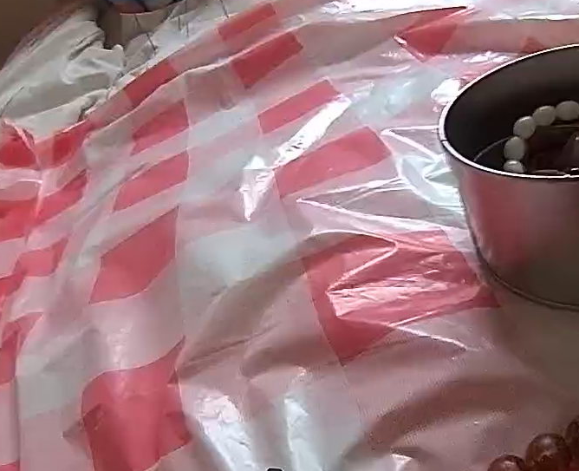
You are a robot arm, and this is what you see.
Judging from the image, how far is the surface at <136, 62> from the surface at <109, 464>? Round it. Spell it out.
Sixty-two centimetres.
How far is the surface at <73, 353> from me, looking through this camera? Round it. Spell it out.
Twenty-three centimetres.
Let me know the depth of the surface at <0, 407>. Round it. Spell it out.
Twenty-five centimetres.
